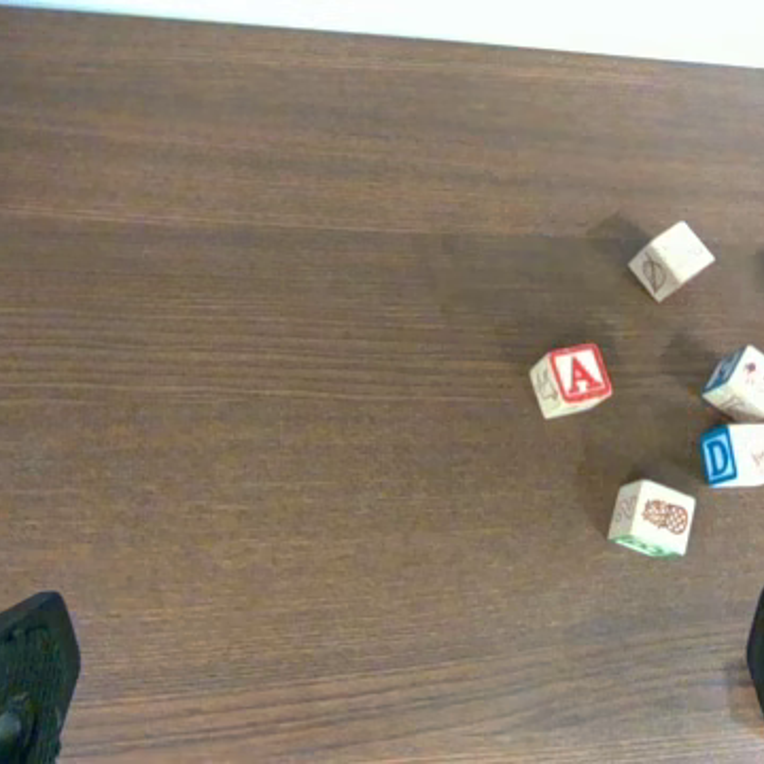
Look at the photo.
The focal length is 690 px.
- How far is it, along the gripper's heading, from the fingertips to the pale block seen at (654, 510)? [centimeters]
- Close to 21.9cm.
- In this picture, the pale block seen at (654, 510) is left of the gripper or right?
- Right!
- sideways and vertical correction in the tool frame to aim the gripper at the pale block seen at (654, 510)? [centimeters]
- It's 12.2cm to the right and 14.2cm down.
